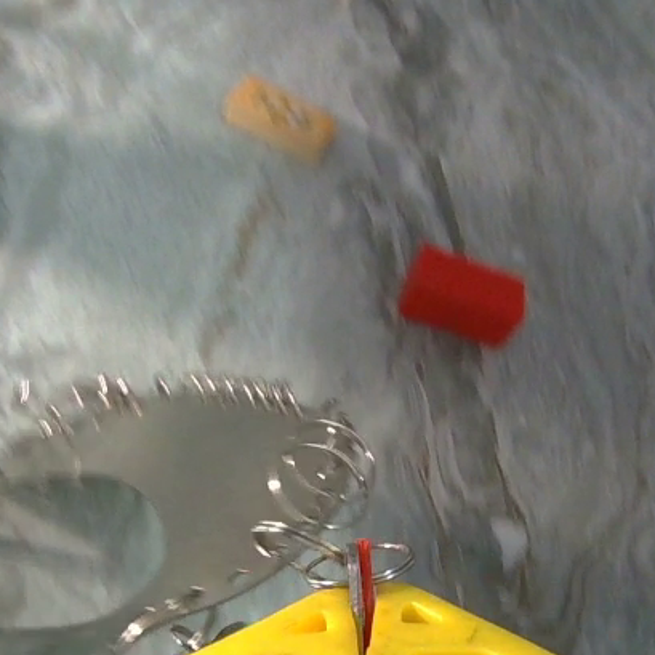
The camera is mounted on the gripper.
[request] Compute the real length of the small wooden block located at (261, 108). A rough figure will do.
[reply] 6 cm
